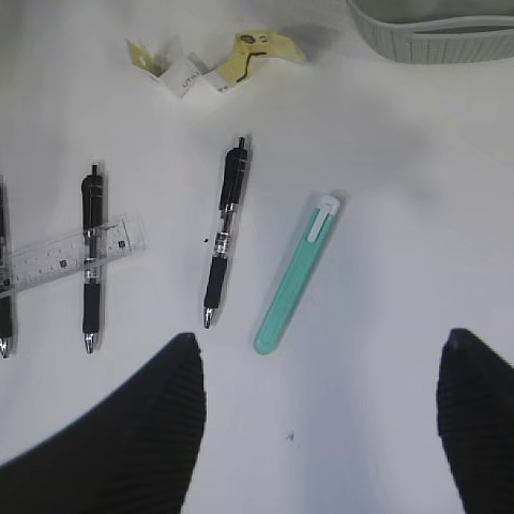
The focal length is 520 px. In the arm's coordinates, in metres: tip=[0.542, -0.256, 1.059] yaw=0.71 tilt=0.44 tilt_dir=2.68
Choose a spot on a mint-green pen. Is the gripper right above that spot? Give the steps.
Mint-green pen: at (310, 248)
Going straight down, the gripper lands at: (375, 261)
Offset right in the picture ≈ -0.047 m
Offset up in the picture ≈ 0.010 m
Picture right, in the arm's axes = (cos(yaw), sin(yaw)) = (cos(0.71), sin(0.71)) = (0.758, 0.652)
Picture up, in the arm's axes = (-sin(yaw), cos(yaw)) = (-0.652, 0.758)
Move = offset right * picture right + offset up * picture up = -0.047 * (0.758, 0.652) + 0.010 * (-0.652, 0.758) = (-0.042, -0.023) m
New position = tip + move = (0.542, -0.256) + (-0.042, -0.023) = (0.500, -0.279) m
Length of the move = sqrt((-0.042)^2 + (-0.023)^2) = 0.048 m
Lined up (within 0.02 m)? 0.048 >= 0.02, so no
